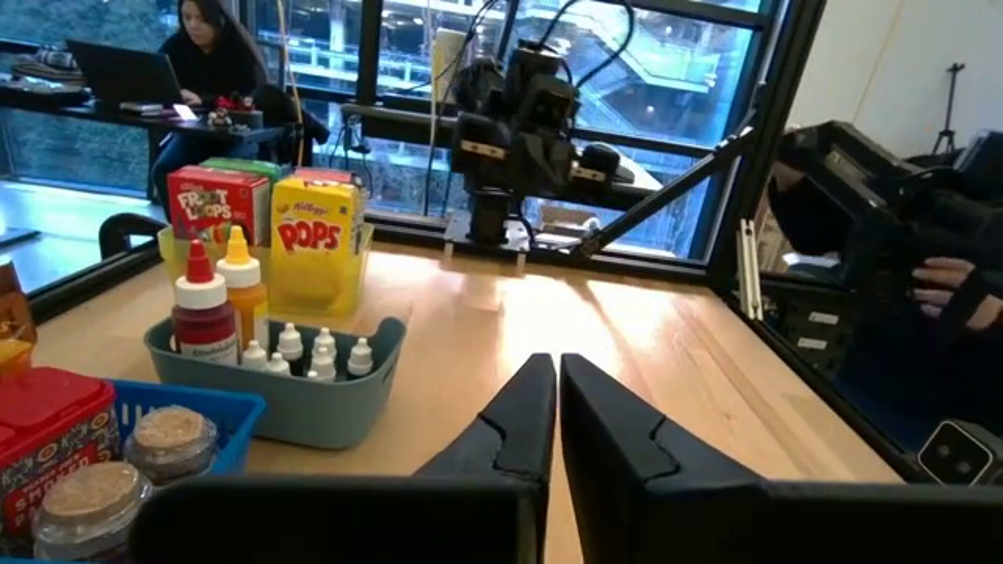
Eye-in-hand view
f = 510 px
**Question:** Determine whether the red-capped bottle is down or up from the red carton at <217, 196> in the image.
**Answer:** down

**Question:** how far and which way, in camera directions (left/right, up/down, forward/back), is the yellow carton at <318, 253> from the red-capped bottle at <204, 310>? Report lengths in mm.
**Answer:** 7 mm to the right; 48 mm up; 177 mm forward

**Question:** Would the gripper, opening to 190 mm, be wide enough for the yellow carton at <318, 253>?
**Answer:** yep

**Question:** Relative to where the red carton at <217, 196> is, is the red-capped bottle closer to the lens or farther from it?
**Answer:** closer

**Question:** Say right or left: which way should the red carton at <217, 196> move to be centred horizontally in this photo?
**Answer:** right

